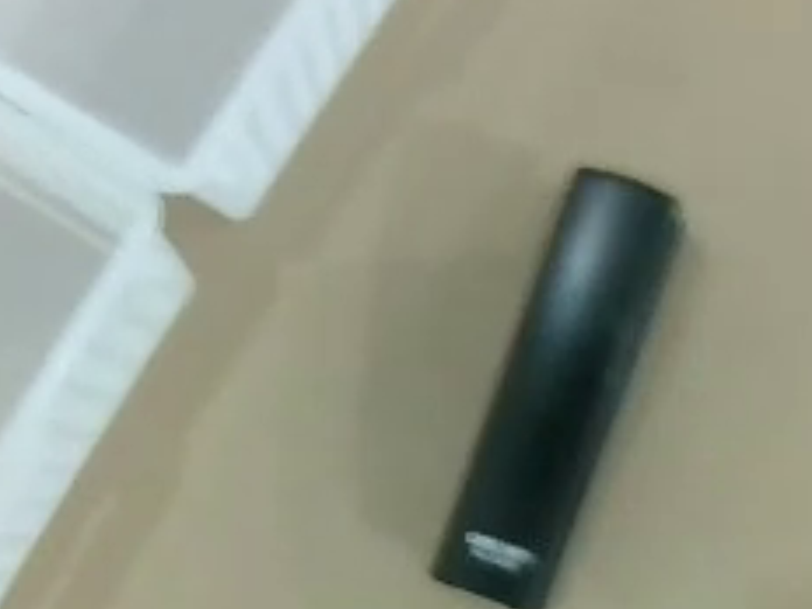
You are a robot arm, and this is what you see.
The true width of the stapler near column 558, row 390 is 30 mm.
